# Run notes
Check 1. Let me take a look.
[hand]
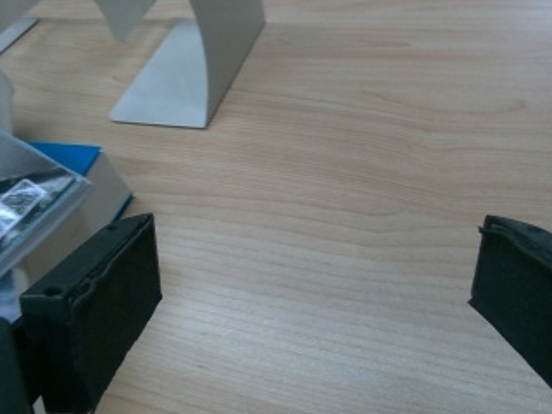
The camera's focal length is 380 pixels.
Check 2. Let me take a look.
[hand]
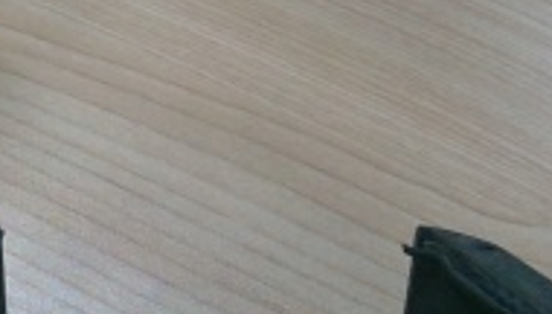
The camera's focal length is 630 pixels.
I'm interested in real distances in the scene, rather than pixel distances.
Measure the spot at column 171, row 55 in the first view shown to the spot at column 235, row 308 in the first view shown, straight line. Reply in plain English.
The 3D distance between the spot at column 171, row 55 in the first view shown and the spot at column 235, row 308 in the first view shown comes to 9.1 in.

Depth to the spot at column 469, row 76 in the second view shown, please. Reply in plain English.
The z-distance from the camera to the spot at column 469, row 76 in the second view shown is 7.5 in.

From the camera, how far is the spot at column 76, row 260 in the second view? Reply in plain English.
The camera is separated from the spot at column 76, row 260 in the second view by 5.1 in.

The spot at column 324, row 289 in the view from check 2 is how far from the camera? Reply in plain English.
Judging by eye, the spot at column 324, row 289 in the view from check 2 is 5.5 in from the camera.

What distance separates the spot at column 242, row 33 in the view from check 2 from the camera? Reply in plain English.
The depth of the spot at column 242, row 33 in the view from check 2 is 7.2 in.

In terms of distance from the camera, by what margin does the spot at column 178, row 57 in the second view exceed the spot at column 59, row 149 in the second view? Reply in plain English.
From the viewpoint, the spot at column 178, row 57 in the second view is farther than the spot at column 59, row 149 in the second view by approximately 1.0 in.

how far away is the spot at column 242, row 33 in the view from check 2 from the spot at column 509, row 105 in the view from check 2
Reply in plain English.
The distance of the spot at column 509, row 105 in the view from check 2 from the spot at column 242, row 33 in the view from check 2 is about 2.9 in.

